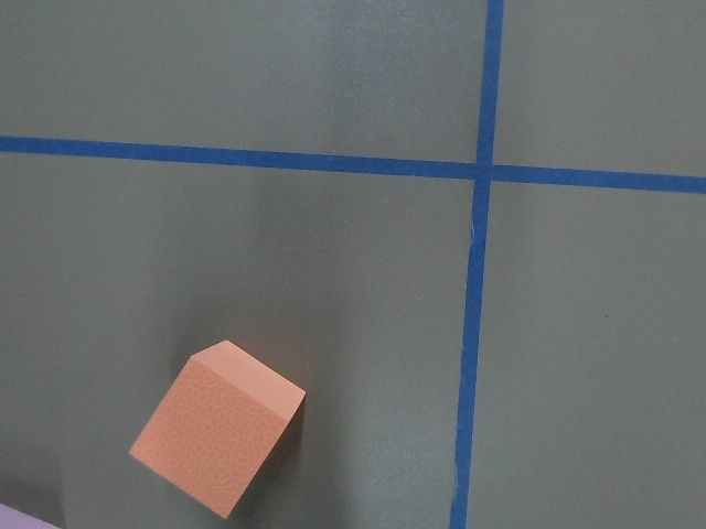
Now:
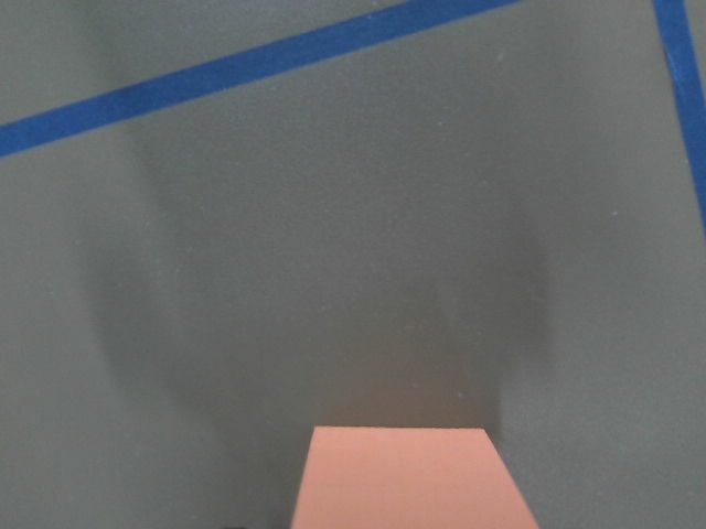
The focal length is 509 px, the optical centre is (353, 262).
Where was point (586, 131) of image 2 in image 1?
[419, 252]
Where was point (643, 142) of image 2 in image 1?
[447, 268]
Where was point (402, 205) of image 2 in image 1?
[312, 256]
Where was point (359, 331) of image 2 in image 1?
[267, 314]
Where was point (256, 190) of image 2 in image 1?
[241, 221]
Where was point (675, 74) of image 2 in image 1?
[474, 239]
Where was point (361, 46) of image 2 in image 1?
[320, 169]
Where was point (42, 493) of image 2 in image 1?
[63, 341]
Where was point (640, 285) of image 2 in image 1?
[423, 343]
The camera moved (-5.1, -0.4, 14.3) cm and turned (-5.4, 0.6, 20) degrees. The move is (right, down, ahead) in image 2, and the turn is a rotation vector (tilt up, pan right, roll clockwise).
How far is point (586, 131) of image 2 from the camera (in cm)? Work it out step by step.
In image 1: (419, 252)
Lens distortion: small
Corrected for the turn = (419, 252) rotated by (5.4, -0.6, -20) degrees = (398, 184)
Disparity in x = 398 - 586 = -188 px
Pixels from centre = 398 - 353 = 45 px
Depth = (focal length * move right - pixels from centre * move ahead) / disparity = (509 * (-5.1) - 45 * 14.3) / (-188) = (-2595.9 - 643.5) / (-188) = -3239.4 / (-188) = 17.2 cm
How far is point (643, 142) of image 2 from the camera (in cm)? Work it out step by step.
In image 1: (447, 268)
Lens distortion: small
Corrected for the turn = (447, 268) rotated by (5.4, -0.6, -20) degrees = (430, 189)
Disparity in x = 430 - 643 = -213 px
Pixels from centre = 430 - 353 = 77 px
Depth = (focal length * move right - pixels from centre * move ahead) / disparity = (509 * (-5.1) - 77 * 14.3) / (-213) = (-2595.9 - 1101.1) / (-213) = -3697 / (-213) = 17.4 cm
